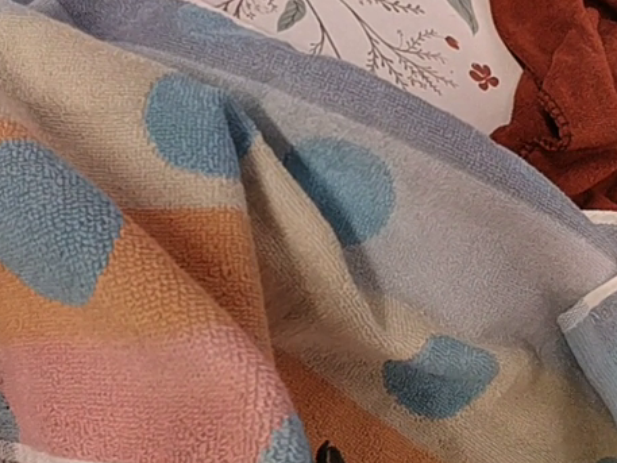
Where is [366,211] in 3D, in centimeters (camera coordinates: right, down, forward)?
(2.0, -0.7, 15.9)

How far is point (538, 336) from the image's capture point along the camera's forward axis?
17.4 centimetres

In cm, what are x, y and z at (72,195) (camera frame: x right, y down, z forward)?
(-5.3, -0.8, 9.4)

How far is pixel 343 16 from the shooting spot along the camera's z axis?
0.200 meters

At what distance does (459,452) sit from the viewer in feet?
0.526

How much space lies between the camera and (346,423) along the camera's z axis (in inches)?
6.05

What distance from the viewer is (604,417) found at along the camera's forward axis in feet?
0.597

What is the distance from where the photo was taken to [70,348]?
0.319 feet

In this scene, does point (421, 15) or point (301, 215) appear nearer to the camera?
point (301, 215)

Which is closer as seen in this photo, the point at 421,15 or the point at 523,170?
the point at 523,170

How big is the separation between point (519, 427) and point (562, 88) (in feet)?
0.468

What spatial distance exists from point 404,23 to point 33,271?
19.5 cm

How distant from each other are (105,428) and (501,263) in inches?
5.63

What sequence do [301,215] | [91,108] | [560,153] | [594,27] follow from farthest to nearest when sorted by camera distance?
[594,27] → [560,153] → [301,215] → [91,108]

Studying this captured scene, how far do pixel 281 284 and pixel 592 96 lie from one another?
147 millimetres

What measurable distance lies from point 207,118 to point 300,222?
4.3 centimetres

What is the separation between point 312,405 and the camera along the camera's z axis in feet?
0.499

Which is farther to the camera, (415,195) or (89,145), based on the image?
(415,195)

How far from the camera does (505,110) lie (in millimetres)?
211

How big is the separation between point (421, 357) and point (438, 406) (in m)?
0.022

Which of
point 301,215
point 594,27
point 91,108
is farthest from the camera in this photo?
point 594,27

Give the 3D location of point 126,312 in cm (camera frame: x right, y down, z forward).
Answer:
(-3.9, 1.8, 9.3)

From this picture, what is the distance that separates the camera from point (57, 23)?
128 millimetres
